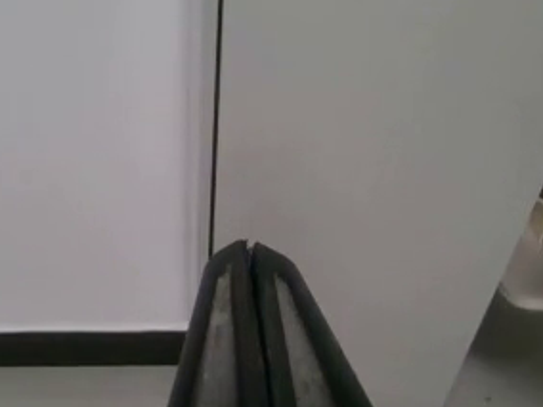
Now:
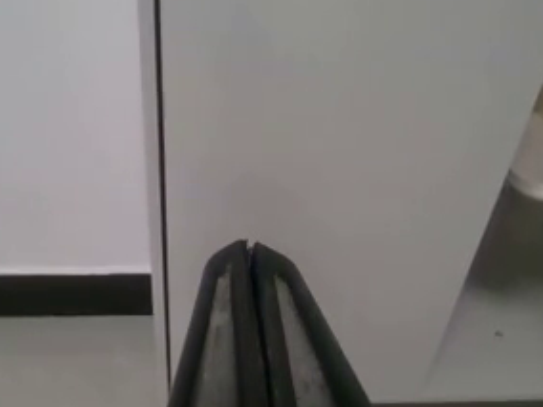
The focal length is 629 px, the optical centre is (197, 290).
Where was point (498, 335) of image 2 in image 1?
[488, 399]
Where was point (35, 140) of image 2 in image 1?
[81, 222]
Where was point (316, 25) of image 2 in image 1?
[344, 199]
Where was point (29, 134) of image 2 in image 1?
[77, 217]
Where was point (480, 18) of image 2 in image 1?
[475, 193]
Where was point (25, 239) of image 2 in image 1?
[68, 302]
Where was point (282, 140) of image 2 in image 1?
[312, 276]
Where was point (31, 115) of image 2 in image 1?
[79, 202]
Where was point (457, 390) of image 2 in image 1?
out of view
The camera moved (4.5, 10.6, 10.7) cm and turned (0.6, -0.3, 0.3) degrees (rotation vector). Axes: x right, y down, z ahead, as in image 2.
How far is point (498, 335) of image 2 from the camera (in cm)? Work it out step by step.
In image 1: (488, 399)
Lens distortion: small
Corrected for the turn = (488, 399) rotated by (-0.6, 0.3, -0.3) degrees = (493, 405)
Shift in y = 405 − 335 = 70 px
Pixels from centre = 405 − 290 = 115 px
Depth = (focal length × move down − pixels from centre × move ahead) ÷ shift = (629 × 10.6 − 115 × 10.7) ÷ 70 = (6667.4 − 1230.5) ÷ 70 = 5436.9 ÷ 70 = 77.7 cm
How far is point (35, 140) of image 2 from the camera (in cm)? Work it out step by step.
In image 1: (81, 222)
Lens distortion: small
Corrected for the turn = (81, 222) rotated by (-0.6, 0.3, -0.3) degrees = (84, 229)
Shift in y = 229 − 140 = 89 px
Pixels from centre = 229 − 290 = -61 px
Depth = (focal length × move down − pixels from centre × move ahead) ÷ shift = (629 × 10.6 − (-61) × 10.7) ÷ 89 = (6667.4 − (-652.7)) ÷ 89 = 7320.1 ÷ 89 = 82.2 cm
